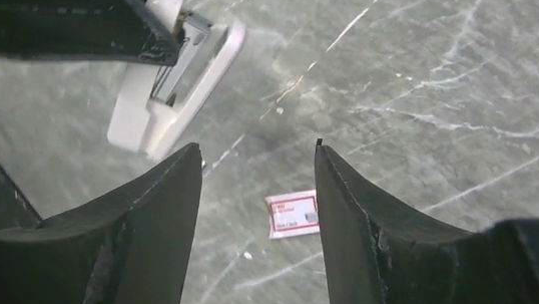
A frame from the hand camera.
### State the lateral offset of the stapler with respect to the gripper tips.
0.046 metres left

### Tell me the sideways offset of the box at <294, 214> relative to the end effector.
0.026 metres right

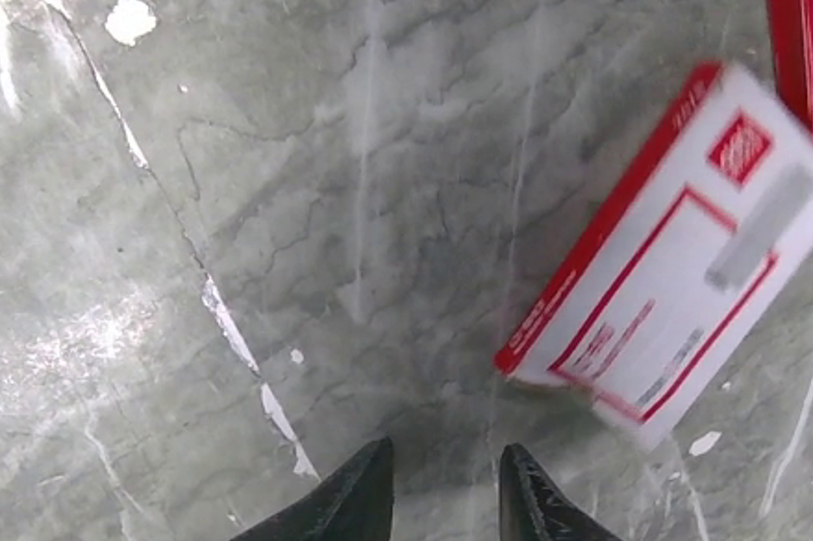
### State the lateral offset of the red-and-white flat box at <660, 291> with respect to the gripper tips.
0.041 metres right

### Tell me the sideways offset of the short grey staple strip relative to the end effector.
0.060 metres right

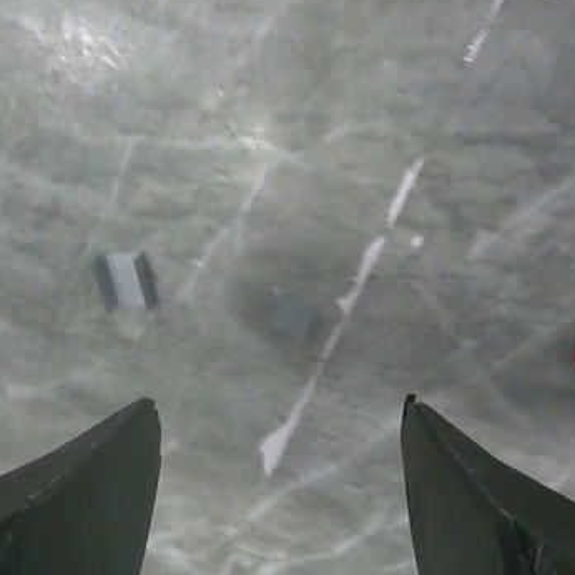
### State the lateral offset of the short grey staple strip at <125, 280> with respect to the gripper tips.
0.044 metres left

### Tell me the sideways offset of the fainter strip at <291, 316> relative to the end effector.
0.002 metres right

